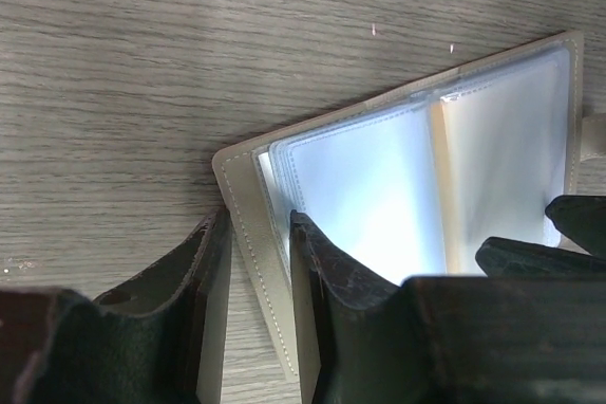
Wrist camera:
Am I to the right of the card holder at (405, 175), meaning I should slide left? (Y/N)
N
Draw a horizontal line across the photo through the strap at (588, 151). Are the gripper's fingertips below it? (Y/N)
Y
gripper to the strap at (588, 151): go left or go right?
right
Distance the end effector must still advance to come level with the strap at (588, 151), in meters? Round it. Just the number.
0.05
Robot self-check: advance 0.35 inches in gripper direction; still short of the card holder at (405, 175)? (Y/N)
Y
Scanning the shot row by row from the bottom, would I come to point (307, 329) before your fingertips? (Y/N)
Y
